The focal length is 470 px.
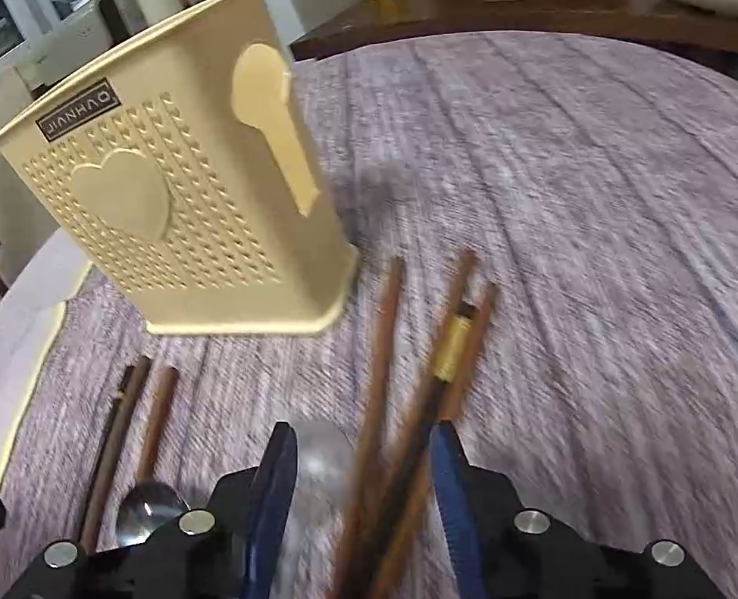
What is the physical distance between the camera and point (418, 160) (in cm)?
30.7

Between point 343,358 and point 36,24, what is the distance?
1.123 metres

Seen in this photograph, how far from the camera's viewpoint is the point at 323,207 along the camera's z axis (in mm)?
219

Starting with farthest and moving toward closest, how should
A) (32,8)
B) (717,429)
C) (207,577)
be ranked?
(32,8), (717,429), (207,577)

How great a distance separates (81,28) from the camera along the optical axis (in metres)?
0.593

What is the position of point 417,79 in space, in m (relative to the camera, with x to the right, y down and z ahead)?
(0.048, -0.217, 0.422)

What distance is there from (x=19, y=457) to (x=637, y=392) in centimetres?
34.4

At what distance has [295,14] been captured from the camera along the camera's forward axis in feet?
2.496

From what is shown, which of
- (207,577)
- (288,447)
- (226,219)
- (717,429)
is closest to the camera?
(207,577)

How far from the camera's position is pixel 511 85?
36.0 centimetres

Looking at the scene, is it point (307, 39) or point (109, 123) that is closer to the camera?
point (109, 123)

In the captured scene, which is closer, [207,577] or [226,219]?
[207,577]

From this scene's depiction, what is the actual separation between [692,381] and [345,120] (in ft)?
1.117

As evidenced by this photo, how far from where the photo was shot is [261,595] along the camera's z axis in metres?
0.068

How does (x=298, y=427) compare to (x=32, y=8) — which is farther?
(x=32, y=8)

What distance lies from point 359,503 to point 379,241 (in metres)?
0.148

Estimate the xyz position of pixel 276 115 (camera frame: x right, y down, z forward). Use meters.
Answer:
(-0.038, -0.075, 0.177)

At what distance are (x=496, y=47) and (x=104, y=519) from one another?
0.532 m

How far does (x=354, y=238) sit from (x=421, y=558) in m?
0.180

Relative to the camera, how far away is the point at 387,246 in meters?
0.256

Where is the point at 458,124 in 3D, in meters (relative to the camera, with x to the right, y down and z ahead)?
(0.068, -0.133, 0.332)

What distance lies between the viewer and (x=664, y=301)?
178mm

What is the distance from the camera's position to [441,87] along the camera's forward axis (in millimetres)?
391
